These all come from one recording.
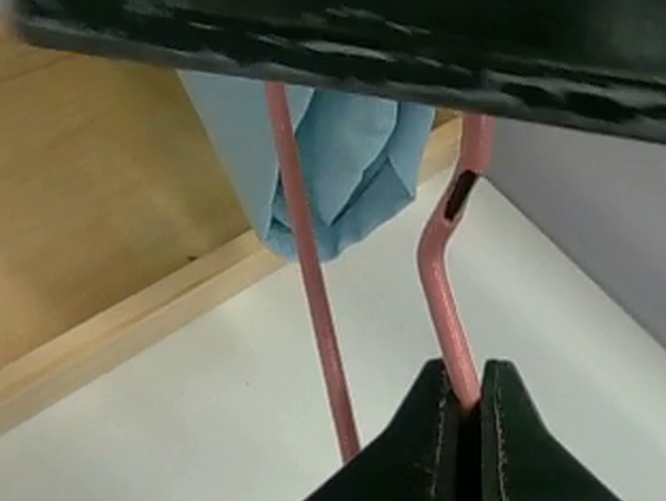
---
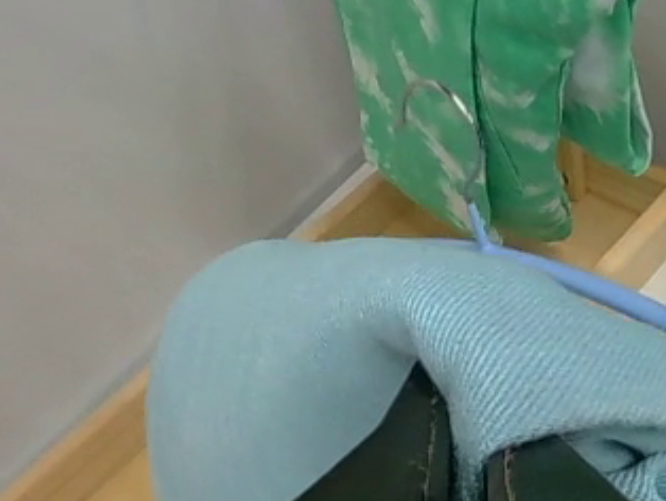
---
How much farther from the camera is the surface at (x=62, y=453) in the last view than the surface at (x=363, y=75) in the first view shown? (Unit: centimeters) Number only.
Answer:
55.0
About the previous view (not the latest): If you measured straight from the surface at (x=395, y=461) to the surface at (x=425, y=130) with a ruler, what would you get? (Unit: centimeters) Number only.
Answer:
29.4
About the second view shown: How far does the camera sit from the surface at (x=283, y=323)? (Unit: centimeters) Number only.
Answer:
16.2
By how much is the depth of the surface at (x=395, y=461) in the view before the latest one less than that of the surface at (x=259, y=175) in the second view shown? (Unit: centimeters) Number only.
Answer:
67.5
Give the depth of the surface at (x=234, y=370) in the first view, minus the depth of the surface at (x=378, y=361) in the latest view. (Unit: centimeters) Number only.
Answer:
41.4
